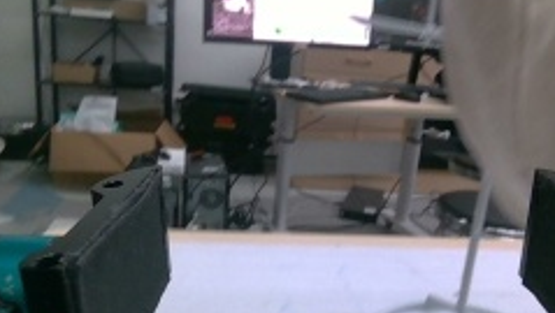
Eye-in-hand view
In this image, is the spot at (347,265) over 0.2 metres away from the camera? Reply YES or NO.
YES
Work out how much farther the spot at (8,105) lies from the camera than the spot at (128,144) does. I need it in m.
Estimated 0.56 metres.
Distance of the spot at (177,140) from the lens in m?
The camera is 2.78 metres from the spot at (177,140).
